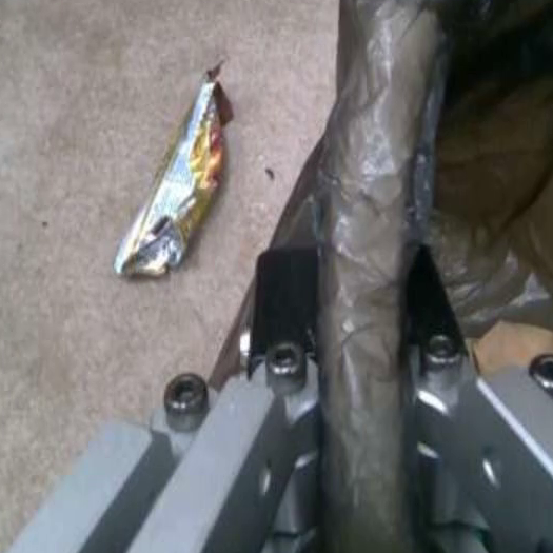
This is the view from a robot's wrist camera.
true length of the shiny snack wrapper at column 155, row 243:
18.4 centimeters.
